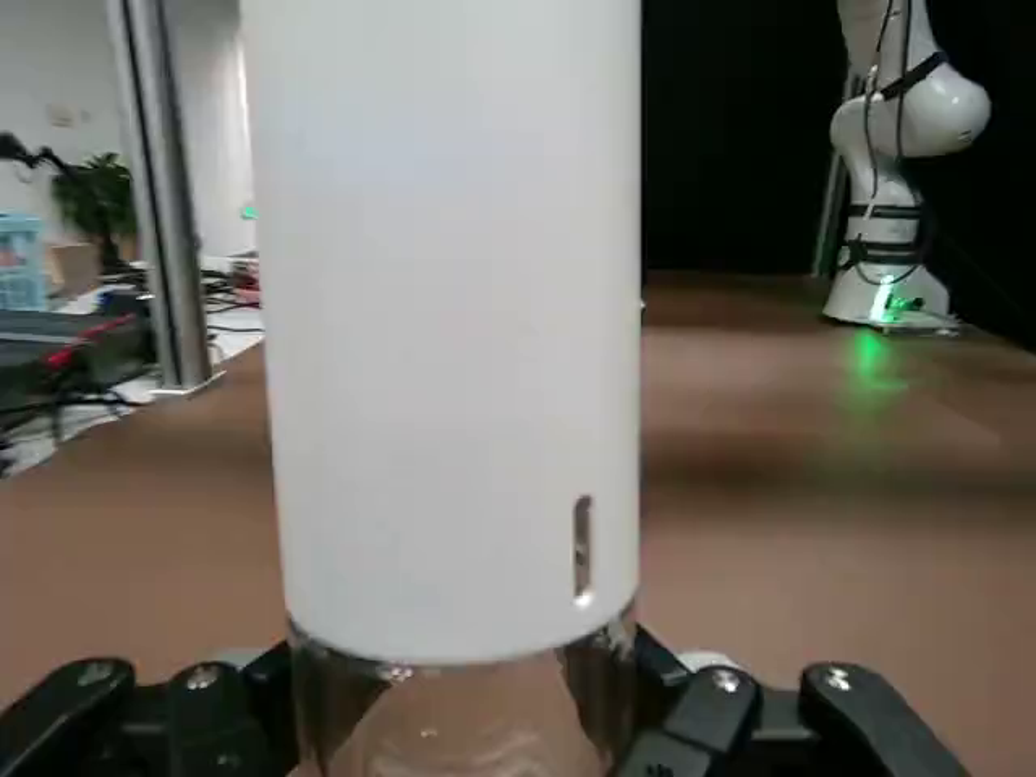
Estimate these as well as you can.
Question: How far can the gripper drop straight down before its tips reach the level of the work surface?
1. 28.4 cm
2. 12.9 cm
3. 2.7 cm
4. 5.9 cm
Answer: 2

